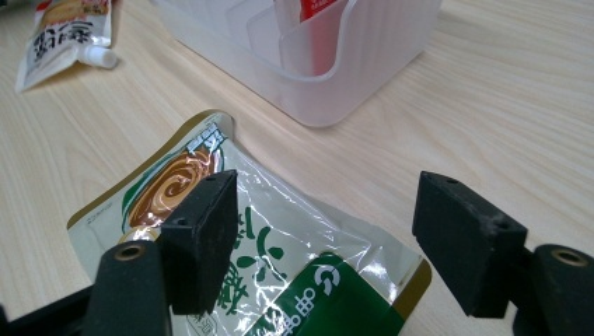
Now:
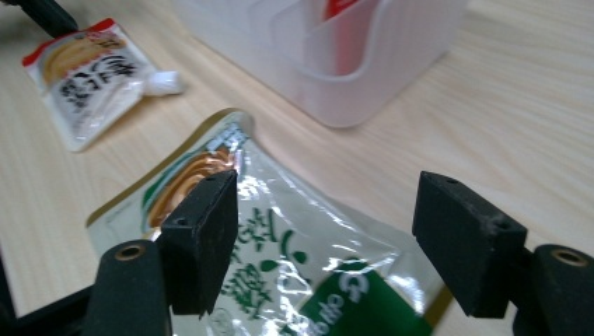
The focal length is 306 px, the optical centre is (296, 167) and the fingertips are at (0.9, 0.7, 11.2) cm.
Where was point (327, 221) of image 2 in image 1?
[302, 218]
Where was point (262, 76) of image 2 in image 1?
[243, 78]
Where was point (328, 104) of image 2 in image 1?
[305, 104]
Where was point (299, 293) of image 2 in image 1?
[274, 287]
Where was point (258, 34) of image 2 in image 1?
[237, 36]
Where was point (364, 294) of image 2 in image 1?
[336, 287]
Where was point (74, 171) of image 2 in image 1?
[57, 174]
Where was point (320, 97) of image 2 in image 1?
[297, 97]
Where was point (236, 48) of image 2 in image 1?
[216, 50]
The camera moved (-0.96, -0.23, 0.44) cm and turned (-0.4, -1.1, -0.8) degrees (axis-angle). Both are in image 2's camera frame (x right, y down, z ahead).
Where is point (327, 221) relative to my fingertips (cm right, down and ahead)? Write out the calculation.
Match in image 1: (302, 218)
Lens distortion: small
With the camera's turn undone = (302, 218) rotated by (0.4, 1.1, 0.8) degrees = (307, 216)
Disparity in x = 307 - 327 = -20 px
Pixels from centre = 307 - 296 = 11 px
Depth = (focal length * move right - pixels from centre * move ahead) / disparity = (306 * (-0.96) - 11 * 0.44) / (-20) = (-293.76 - 4.84) / (-20) = -298.6 / (-20) = 14.9 cm
Right of the camera = (x - centre x) * depth / focal length = (327 - 296) * 14.9 / 306 = 1.5 cm
Down from the camera = (y - centre y) * depth / focal length = (221 - 167) * 14.9 / 306 = 2.6 cm
From the fingertips = (right, down, depth) - fingertips = (1.5, 2.6, 14.9) - (0.9, 0.7, 11.2) = (0.6, 1.9, 3.7) cm
Is that point where the fingertips would close? no
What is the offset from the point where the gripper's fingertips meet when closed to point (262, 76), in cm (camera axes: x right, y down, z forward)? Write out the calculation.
Match in image 1: (243, 78)
Lens distortion: small
With the camera's turn undone = (243, 78) rotated by (0.4, 1.1, 0.8) degrees = (250, 75)
Disparity in x = 250 - 262 = -12 px
Pixels from centre = 250 - 296 = -46 px
Depth = (focal length * move right - pixels from centre * move ahead) / disparity = (306 * (-0.96) - (-46) * 0.44) / (-12) = (-293.76 - (-20.24)) / (-12) = -273.52 / (-12) = 22.8 cm
Right of the camera = (x - centre x) * depth / focal length = (262 - 296) * 22.8 / 306 = -2.5 cm
Down from the camera = (y - centre y) * depth / focal length = (76 - 167) * 22.8 / 306 = -6.8 cm
From the fingertips = (right, down, depth) - fingertips = (-2.5, -6.8, 22.8) - (0.9, 0.7, 11.2) = (-3.4, -7.5, 11.6) cm
Is that point where the fingertips would close? no
